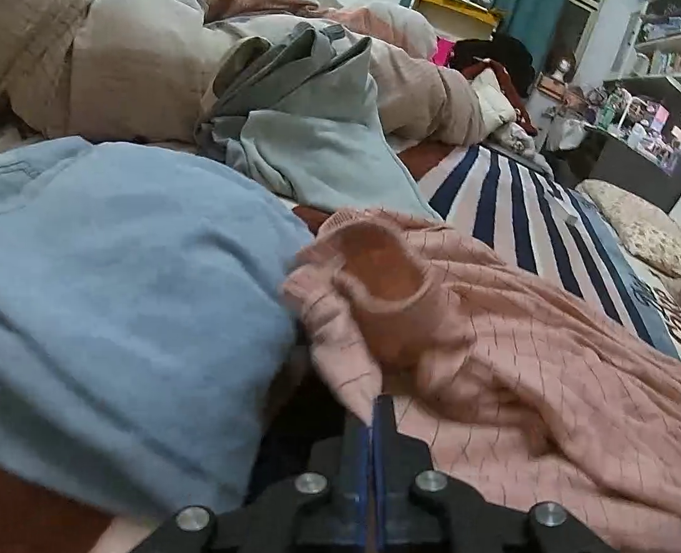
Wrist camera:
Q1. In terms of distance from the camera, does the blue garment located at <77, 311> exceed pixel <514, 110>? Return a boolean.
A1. false

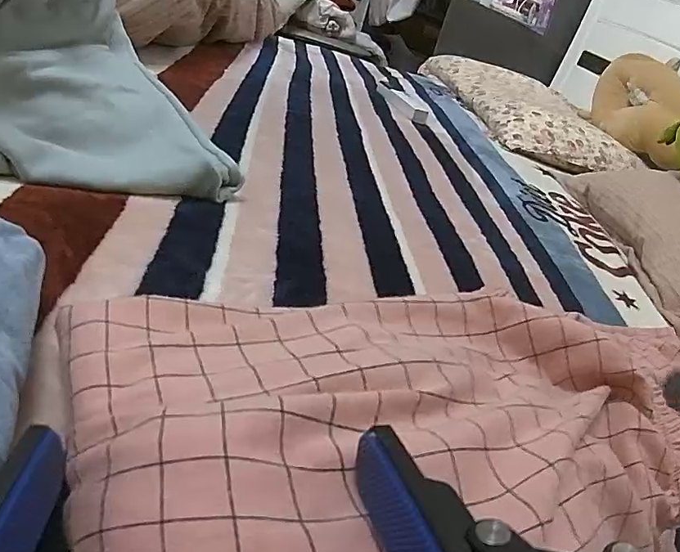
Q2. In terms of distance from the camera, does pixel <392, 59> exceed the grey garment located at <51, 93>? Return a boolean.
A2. true

